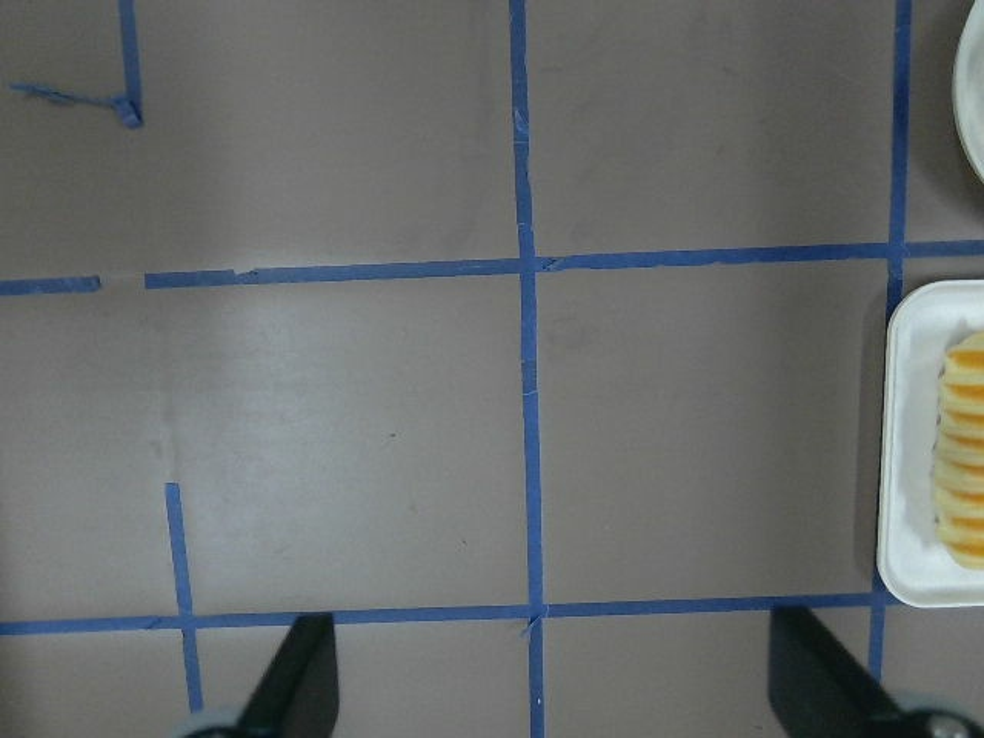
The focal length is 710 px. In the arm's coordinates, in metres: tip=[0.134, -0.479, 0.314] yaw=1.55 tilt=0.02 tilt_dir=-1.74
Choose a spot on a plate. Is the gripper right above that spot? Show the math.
Plate: at (941, 314)
Where the gripper would land: (525, 412)
Gap right in the image ~ 0.275 m
Gap up in the image ~ 0.063 m
Image right, in the arm's axes = (cos(yaw), sin(yaw)) = (cos(1.55), sin(1.55)) = (0.021, 1.000)
Image up, in the arm's axes = (-sin(yaw), cos(yaw)) = (-1.000, 0.021)
Move = gap right * image right + gap up * image up = 0.275 * (0.021, 1.000) + 0.063 * (-1.000, 0.021) = (-0.057, 0.276) m
Target = tip + move = (0.134, -0.479) + (-0.057, 0.276) = (0.077, -0.203) m
Length of the move = sqrt((-0.057)**2 + 0.276**2) = 0.282 m
Lined up (within 0.02 m)? 0.282 >= 0.02, so no
